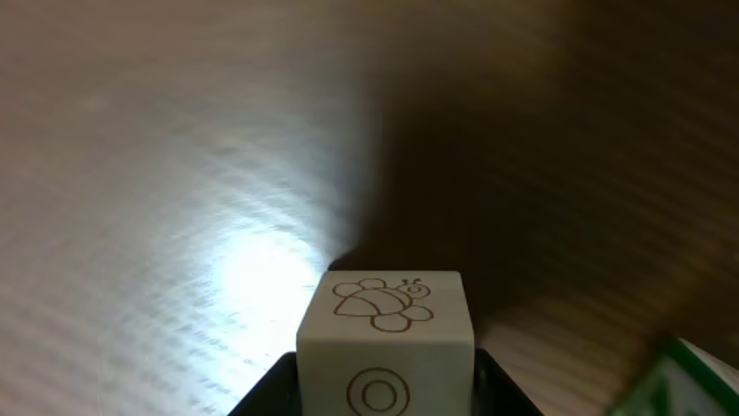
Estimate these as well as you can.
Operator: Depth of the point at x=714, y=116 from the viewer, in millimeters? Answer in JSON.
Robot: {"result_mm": 93}
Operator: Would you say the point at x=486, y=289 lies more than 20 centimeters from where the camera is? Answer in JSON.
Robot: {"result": false}
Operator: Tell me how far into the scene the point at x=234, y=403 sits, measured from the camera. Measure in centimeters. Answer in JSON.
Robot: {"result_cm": 11.8}
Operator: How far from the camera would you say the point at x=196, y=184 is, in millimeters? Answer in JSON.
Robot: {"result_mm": 106}
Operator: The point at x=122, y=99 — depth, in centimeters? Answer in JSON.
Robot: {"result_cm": 10.3}
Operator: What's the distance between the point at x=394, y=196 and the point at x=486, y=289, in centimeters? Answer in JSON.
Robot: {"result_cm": 2.9}
